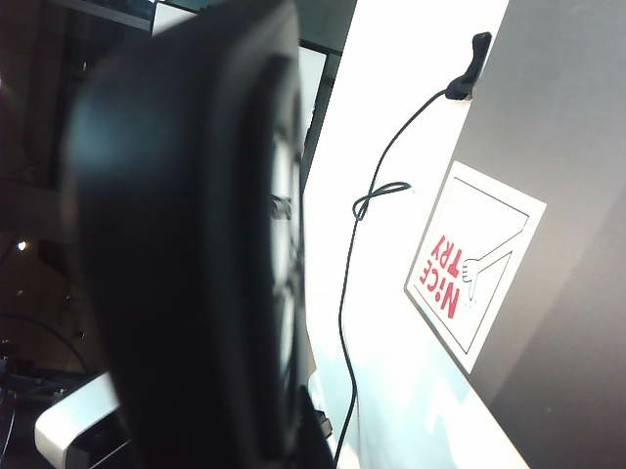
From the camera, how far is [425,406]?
0.290m

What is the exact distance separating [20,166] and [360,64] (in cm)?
421.9

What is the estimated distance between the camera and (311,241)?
2.329 feet

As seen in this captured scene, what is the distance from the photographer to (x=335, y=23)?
2654 mm

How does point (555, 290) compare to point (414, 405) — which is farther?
point (414, 405)

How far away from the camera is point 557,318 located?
0.577 feet

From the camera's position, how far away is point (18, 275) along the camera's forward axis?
4.050 meters

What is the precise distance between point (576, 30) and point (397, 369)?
0.806 feet

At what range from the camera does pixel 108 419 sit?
18.8cm

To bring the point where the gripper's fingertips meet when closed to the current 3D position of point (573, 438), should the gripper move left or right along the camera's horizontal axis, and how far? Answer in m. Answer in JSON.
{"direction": "right", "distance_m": 0.099}

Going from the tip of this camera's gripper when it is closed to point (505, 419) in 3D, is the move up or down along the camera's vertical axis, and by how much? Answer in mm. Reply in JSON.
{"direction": "down", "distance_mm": 43}

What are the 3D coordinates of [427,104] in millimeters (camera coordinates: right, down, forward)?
(93, -110, 379)

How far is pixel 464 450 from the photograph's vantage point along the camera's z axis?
244 millimetres

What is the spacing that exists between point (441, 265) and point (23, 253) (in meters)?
4.679

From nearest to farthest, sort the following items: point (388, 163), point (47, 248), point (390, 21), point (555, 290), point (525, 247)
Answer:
point (555, 290), point (525, 247), point (388, 163), point (390, 21), point (47, 248)

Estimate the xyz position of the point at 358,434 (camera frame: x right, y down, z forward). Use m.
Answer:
(0.034, 0.172, 0.382)

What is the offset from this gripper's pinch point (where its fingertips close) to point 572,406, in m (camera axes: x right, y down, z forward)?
(0.101, 0.026, 0.065)

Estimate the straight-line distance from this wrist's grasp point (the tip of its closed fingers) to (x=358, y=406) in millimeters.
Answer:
324

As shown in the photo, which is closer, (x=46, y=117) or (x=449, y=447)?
(x=449, y=447)

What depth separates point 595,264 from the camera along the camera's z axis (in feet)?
0.539

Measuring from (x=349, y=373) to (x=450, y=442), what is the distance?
0.591ft

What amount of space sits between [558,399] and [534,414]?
1.5cm

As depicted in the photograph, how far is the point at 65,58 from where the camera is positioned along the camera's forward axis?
3783 millimetres

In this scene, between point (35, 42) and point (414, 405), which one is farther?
point (35, 42)

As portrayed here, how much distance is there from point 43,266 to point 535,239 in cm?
473.6

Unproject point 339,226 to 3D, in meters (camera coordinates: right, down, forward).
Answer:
(0.027, -0.009, 0.573)

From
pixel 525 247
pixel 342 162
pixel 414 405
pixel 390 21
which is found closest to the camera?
pixel 525 247
